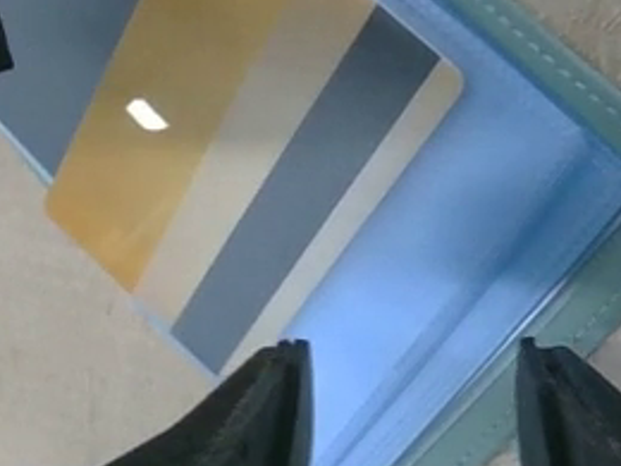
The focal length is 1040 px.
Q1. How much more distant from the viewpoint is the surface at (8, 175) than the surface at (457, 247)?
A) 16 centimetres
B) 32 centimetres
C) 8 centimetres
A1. C

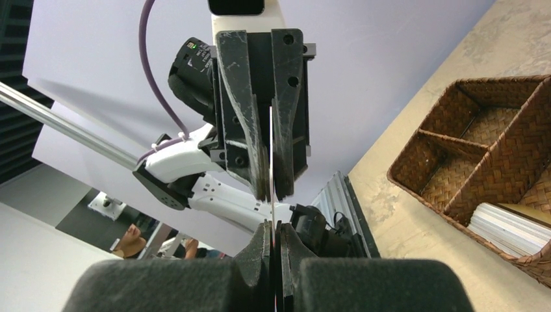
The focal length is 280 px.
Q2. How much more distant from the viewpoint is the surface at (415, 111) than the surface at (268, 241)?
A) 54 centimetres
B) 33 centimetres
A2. A

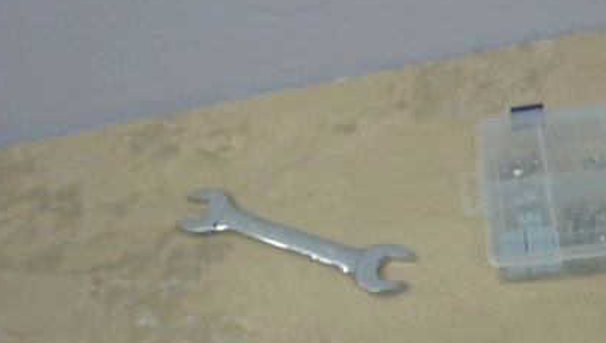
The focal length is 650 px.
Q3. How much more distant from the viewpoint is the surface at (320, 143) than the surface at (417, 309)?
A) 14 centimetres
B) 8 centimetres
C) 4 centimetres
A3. A

